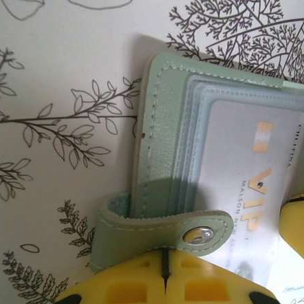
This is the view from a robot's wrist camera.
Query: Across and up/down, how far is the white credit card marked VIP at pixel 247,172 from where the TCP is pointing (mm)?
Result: Right by 31 mm / up by 26 mm.
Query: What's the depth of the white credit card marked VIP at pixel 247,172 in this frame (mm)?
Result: About 100 mm.
